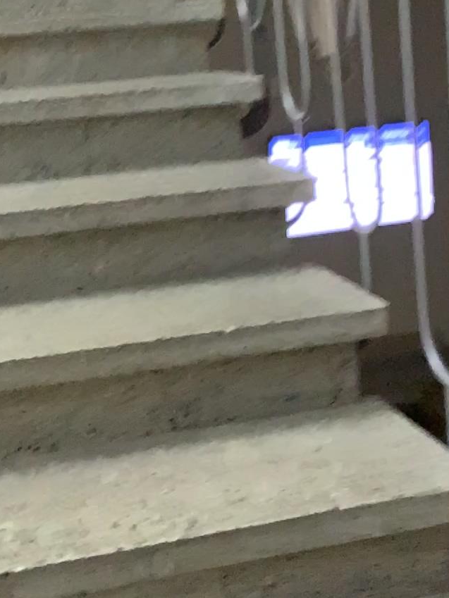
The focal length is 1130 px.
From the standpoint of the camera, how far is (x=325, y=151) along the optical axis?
1810 millimetres

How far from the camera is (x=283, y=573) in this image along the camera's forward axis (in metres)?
1.48

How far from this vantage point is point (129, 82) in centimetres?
217

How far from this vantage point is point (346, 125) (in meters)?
1.78

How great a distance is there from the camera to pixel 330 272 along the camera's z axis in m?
1.90

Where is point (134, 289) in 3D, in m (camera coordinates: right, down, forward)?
(-0.15, -0.02, 1.89)

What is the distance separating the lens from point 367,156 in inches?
68.4

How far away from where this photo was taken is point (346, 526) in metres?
1.44

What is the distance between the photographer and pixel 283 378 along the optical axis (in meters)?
1.73

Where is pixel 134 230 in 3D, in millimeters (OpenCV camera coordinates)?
(-153, -117, 1924)

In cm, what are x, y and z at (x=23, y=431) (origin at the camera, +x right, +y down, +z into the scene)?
(-29, 19, 163)

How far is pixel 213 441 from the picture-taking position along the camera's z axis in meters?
1.65
